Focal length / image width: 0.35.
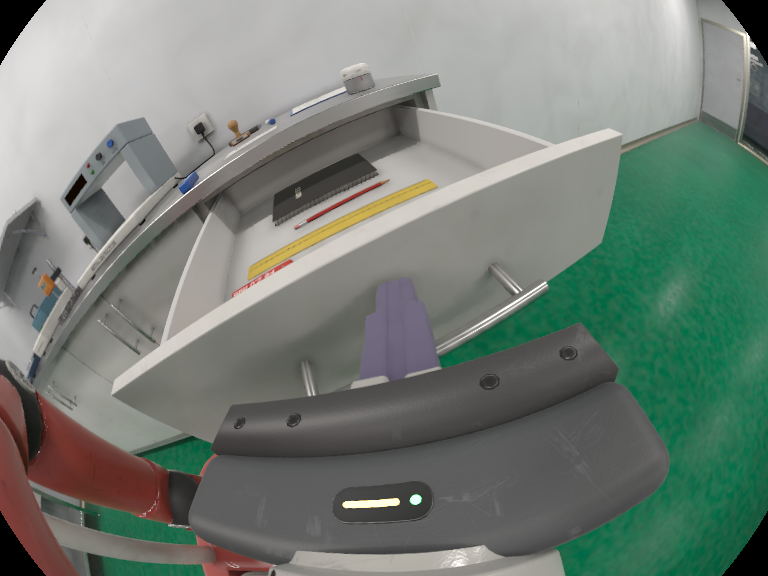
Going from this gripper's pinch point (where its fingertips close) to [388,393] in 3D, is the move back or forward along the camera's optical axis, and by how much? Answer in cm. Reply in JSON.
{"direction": "back", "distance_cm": 9.0}

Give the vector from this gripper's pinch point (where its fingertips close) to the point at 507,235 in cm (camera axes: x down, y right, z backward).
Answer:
(-4.2, 8.2, -2.6)

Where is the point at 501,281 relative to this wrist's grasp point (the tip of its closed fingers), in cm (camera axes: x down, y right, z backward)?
(-0.9, 7.7, -2.9)

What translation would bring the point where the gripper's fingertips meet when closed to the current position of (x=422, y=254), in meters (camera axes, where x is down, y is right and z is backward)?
(-0.024, 0.015, -0.009)

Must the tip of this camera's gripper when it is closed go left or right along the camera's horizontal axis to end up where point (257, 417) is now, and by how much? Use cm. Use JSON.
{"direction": "left", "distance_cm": 4.5}

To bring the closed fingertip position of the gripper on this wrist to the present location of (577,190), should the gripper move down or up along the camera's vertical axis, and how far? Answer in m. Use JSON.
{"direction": "up", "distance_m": 0.087}

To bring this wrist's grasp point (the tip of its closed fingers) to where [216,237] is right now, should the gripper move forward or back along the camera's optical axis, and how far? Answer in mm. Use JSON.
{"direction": "forward", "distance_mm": 257}

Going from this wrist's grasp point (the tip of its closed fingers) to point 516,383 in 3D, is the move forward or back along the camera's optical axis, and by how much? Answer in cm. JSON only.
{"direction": "back", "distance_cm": 10.1}

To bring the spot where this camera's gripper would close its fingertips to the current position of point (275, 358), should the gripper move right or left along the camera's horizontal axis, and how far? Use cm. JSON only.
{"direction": "left", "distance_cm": 8.5}

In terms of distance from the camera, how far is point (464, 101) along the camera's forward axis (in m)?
1.004

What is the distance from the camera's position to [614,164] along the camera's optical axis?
0.561 ft

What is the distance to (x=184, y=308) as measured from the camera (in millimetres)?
255

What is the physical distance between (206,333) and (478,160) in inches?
15.93

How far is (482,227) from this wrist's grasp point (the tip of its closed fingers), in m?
0.072

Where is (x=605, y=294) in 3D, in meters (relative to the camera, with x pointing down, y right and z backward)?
(0.029, 0.983, -0.903)

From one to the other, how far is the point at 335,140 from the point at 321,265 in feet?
1.729

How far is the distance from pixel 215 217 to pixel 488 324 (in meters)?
0.502

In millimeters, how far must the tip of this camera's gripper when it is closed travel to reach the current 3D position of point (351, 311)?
36

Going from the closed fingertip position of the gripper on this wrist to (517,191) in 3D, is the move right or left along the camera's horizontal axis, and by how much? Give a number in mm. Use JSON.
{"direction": "right", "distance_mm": 80}

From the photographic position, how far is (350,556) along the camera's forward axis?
2.6 cm
